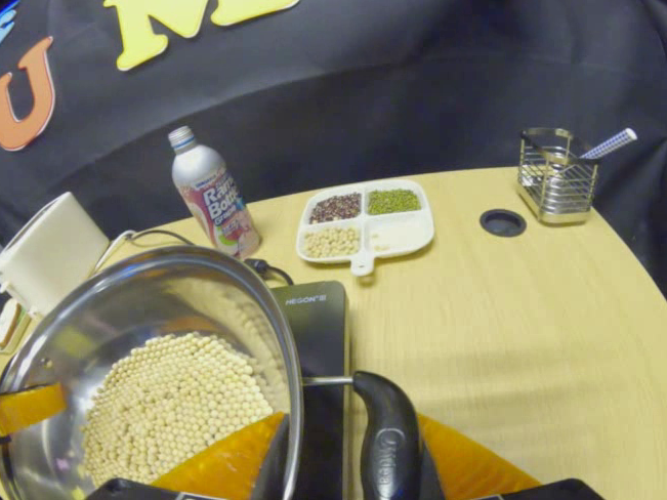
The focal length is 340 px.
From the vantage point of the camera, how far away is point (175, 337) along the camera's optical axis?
9.17 inches

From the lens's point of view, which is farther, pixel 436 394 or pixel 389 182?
pixel 389 182

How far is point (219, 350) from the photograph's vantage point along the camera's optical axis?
21.2 cm

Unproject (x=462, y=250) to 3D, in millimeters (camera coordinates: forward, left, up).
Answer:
(309, -127, 2)

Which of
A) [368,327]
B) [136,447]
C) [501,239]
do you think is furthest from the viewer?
[501,239]

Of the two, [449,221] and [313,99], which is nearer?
[449,221]

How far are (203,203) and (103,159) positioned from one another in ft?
1.426

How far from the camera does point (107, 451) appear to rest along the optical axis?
0.505 ft

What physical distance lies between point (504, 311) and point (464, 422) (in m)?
0.110

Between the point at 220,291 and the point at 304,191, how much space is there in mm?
439

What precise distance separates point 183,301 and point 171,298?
0.012 metres

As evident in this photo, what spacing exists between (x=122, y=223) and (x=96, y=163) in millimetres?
182

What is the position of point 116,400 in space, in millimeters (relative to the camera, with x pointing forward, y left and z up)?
(193, 177, -127)

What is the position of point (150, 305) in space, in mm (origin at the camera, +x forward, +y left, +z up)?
(233, 149, -46)

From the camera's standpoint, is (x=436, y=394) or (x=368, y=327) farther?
(x=368, y=327)

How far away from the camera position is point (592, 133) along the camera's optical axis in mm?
439

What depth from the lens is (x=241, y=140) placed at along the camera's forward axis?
1.808 feet

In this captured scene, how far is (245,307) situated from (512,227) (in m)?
0.286

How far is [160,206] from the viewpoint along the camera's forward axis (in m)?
0.634

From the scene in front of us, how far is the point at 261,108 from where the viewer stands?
1.676 ft

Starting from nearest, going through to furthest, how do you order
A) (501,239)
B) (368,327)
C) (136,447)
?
(136,447) → (368,327) → (501,239)

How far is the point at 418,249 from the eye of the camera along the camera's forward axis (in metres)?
0.325

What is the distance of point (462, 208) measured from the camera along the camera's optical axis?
36.4cm
